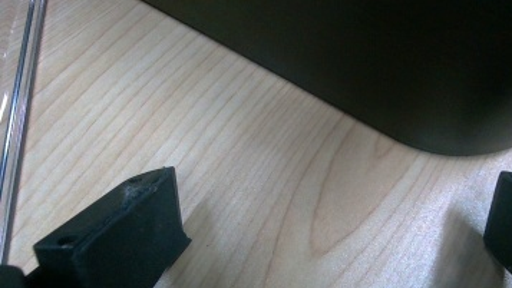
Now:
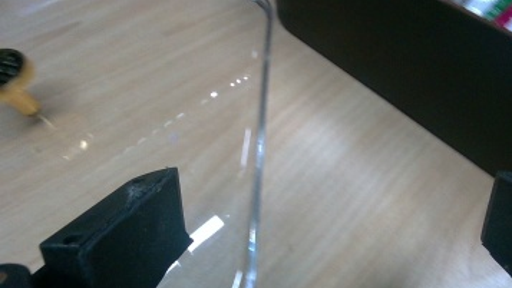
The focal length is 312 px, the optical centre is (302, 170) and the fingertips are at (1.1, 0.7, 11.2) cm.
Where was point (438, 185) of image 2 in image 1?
[271, 134]
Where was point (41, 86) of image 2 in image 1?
out of view
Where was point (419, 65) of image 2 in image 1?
out of view
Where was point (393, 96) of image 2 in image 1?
[215, 32]
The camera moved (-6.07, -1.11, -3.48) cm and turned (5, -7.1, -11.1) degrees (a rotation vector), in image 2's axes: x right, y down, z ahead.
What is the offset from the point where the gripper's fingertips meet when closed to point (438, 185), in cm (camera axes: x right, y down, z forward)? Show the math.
Match in image 1: (271, 134)
Lens distortion: small
Corrected for the turn = (271, 134) rotated by (-5, 7.1, 11.1) degrees = (314, 160)
Shift in x = 314 - 438 = -124 px
Pixels from centre = 314 - 302 = 12 px
Depth = (focal length × move right - pixels from centre × move ahead) / shift = (312 × (-6.07) - 12 × (-3.48)) / (-124) = (-1893.84 - (-41.76)) / (-124) = -1852.08 / (-124) = 14.9 cm
Right of the camera = (x - centre x) × depth / focal length = (438 - 302) × 14.9 / 312 = 6.5 cm
Down from the camera = (y - centre y) × depth / focal length = (185 - 170) × 14.9 / 312 = 0.7 cm
Offset = (right, down, depth) - fingertips = (6.5, 0.7, 14.9) - (1.1, 0.7, 11.2) = (5.4, 0.0, 3.7) cm
Between the fingers? no
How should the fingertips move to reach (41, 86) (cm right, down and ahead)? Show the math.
Match in image 1: out of view, so can't triangulate
Estimated depth ≈ 18.3 cm
Right of the camera ≈ -15.5 cm
Down from the camera ≈ -5.0 cm
Offset = (right, down, depth) - fingertips = (-15.5, -5.0, 18.3) - (1.1, 0.7, 11.2) = (-16.6, -5.7, 7.1) cm
Between the fingers? no
